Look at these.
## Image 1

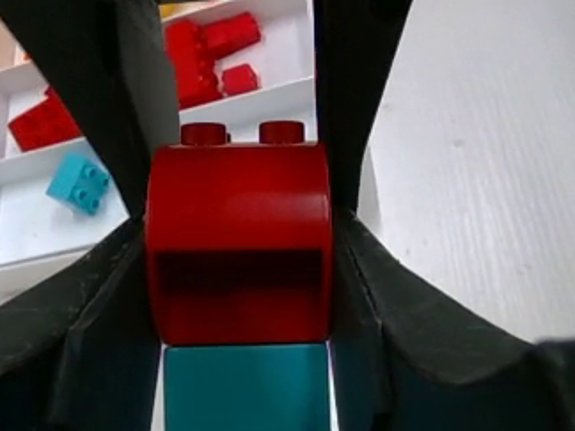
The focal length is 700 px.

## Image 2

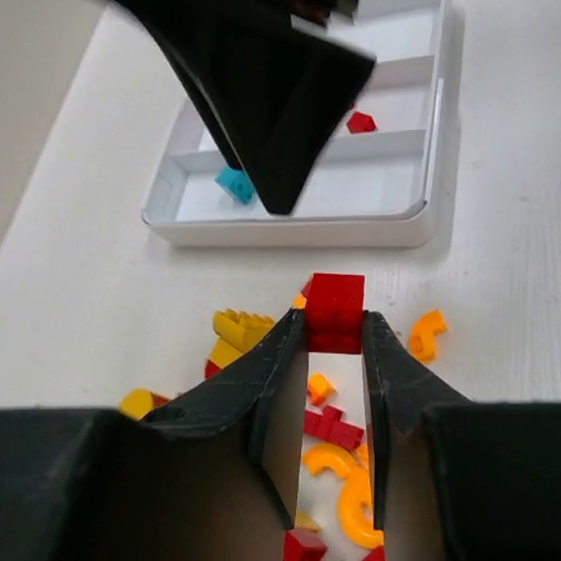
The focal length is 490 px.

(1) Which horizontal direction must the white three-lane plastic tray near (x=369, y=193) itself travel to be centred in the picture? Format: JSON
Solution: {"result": "left"}
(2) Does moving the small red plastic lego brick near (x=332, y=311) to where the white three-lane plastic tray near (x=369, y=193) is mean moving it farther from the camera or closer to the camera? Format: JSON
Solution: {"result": "farther"}
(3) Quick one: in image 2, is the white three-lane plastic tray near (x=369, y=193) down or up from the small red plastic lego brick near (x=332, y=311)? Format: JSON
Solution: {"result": "up"}
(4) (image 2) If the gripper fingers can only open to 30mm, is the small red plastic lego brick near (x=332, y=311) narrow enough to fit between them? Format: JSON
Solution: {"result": true}
